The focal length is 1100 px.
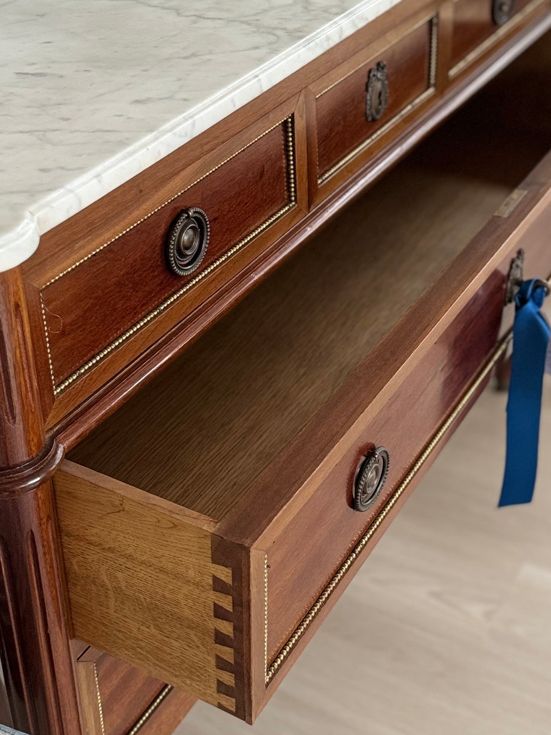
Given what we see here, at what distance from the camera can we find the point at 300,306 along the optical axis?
3.48 feet

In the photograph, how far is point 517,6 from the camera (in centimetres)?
129

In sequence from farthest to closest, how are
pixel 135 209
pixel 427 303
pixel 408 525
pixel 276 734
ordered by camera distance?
pixel 408 525 > pixel 276 734 > pixel 427 303 > pixel 135 209

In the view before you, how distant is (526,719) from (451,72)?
678 mm

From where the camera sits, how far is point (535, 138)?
1.41m

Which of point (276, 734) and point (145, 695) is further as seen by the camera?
point (276, 734)

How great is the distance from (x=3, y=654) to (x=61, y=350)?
236 millimetres

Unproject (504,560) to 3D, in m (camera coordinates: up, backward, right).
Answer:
(-0.23, -1.35, 0.28)

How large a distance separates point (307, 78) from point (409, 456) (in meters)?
0.31

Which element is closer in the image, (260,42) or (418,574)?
(260,42)

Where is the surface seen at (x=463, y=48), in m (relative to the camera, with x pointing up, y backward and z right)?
(0.34, -1.17, 0.20)

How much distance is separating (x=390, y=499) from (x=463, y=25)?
55 cm

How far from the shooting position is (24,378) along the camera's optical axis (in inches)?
25.2

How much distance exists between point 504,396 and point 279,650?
95 centimetres

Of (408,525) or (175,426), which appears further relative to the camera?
(408,525)

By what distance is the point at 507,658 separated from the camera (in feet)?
4.03

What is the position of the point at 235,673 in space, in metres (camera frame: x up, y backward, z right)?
(-0.19, -0.71, -0.03)

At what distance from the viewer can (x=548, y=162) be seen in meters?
1.04

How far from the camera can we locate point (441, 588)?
1318mm

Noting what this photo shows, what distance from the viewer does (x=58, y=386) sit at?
683mm

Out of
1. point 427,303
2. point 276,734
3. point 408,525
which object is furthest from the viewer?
point 408,525

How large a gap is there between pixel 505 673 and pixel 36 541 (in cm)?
68

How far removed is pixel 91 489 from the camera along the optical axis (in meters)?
0.69
